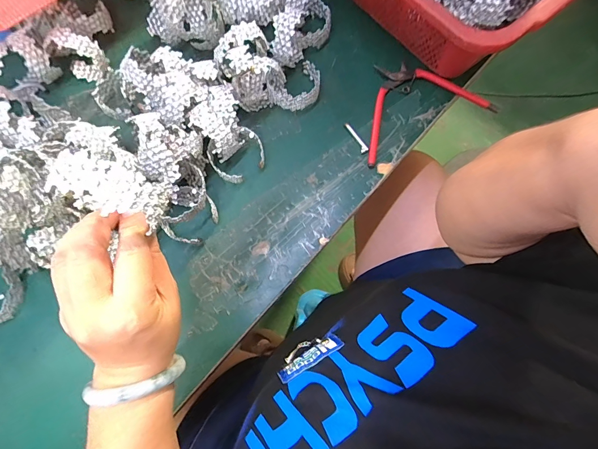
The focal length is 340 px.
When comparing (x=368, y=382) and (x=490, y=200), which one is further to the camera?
(x=368, y=382)

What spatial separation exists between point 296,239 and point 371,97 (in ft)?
0.640

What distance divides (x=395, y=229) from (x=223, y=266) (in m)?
0.260

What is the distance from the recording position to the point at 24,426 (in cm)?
34.6

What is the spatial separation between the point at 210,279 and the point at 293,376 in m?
0.160

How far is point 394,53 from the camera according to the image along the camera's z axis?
41.6 cm

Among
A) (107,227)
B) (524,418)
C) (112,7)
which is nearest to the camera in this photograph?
(524,418)

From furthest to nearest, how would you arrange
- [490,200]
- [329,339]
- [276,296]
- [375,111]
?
[375,111] → [276,296] → [329,339] → [490,200]

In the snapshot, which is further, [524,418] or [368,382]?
[368,382]

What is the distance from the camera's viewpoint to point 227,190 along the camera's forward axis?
15.24 inches

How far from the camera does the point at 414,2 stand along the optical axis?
0.322 meters

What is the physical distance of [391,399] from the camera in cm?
19.5

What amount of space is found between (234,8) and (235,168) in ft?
0.615

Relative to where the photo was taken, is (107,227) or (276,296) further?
(276,296)

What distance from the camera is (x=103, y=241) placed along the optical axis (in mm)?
201

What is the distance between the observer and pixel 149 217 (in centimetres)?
20.0

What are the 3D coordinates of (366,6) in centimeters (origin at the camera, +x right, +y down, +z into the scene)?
(8.4, -27.1, 41.8)

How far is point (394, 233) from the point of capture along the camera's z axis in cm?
49.4

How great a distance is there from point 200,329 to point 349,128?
27.9 cm

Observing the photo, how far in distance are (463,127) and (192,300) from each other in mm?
1131

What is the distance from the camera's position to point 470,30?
310mm

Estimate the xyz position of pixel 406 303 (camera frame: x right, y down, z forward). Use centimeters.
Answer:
(8.1, 5.9, 25.1)

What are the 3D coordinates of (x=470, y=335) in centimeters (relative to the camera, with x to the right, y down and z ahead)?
(10.5, 6.8, 20.5)
